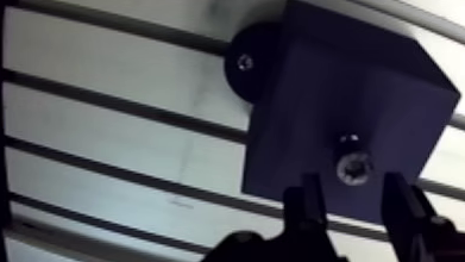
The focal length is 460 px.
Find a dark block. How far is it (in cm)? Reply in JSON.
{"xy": [357, 82], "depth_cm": 17.4}
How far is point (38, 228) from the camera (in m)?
0.314
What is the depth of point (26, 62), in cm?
24.2
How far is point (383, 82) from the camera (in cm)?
17.4
